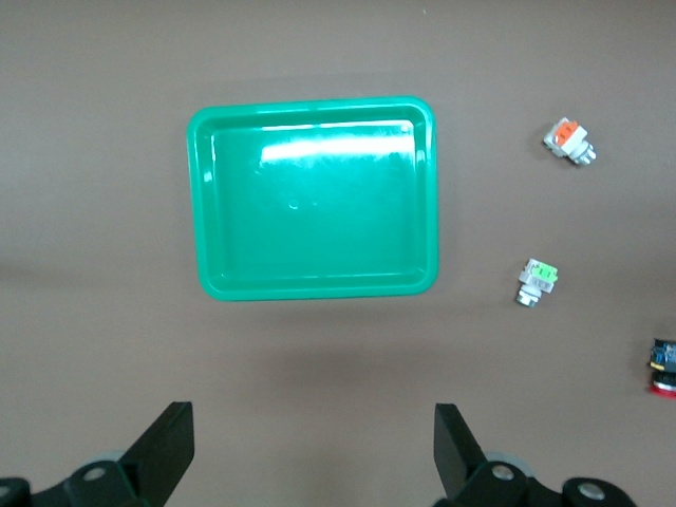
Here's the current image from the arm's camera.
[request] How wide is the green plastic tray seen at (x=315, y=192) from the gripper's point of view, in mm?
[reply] 326 mm
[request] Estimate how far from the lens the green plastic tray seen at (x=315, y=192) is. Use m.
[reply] 0.575 m
